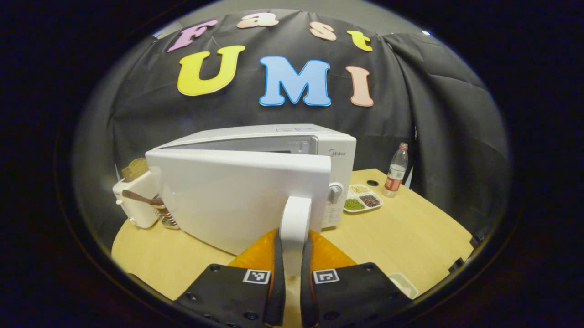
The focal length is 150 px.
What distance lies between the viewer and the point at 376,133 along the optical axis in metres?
0.713

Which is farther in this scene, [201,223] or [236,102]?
[236,102]

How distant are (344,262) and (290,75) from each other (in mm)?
771

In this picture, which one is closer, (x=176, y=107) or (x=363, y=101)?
(x=176, y=107)

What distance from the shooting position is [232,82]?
1.719 feet

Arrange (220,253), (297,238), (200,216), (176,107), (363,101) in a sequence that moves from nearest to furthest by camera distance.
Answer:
(297,238)
(200,216)
(220,253)
(176,107)
(363,101)

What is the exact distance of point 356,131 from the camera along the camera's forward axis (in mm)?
703

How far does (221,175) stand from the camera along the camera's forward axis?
144 millimetres

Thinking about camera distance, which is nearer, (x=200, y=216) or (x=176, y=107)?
(x=200, y=216)

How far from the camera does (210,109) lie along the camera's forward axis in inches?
21.58

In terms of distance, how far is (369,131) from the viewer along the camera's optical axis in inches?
27.84

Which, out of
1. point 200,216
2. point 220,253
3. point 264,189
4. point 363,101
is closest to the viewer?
point 264,189

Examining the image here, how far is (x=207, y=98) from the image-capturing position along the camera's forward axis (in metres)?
0.519

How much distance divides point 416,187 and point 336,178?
818 millimetres

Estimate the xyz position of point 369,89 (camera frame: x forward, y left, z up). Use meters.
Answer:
(0.648, -0.447, 0.505)

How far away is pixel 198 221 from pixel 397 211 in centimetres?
56.2

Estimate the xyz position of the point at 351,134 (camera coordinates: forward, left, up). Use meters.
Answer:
(0.705, -0.309, 0.193)

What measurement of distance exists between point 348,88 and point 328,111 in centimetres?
20.6

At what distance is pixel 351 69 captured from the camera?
605 millimetres

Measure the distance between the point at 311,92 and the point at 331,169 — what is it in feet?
1.832

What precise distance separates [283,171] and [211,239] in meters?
0.252

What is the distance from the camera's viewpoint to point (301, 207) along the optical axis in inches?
4.92

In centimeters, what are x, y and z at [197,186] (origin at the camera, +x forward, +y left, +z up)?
(16.0, 12.5, -2.9)
